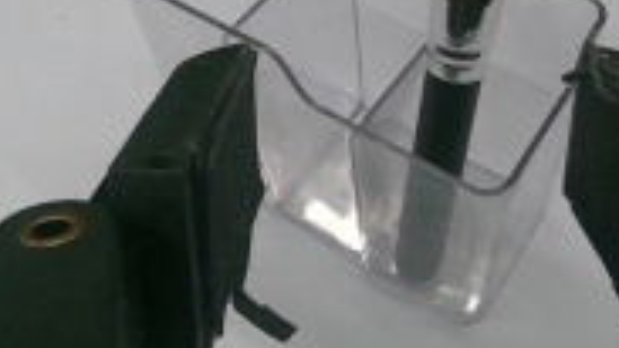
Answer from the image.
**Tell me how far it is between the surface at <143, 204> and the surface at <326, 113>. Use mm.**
Approximately 121 millimeters.

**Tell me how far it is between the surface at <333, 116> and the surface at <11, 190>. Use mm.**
Approximately 162 millimeters.

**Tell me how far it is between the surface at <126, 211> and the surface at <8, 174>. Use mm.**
Approximately 248 millimeters.

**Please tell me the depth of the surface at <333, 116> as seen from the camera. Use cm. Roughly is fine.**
I'd say 19 centimeters.

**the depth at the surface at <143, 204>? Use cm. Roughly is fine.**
Roughly 7 centimeters from the viewpoint.

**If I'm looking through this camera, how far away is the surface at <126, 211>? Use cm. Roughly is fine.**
Depth: 8 centimeters.

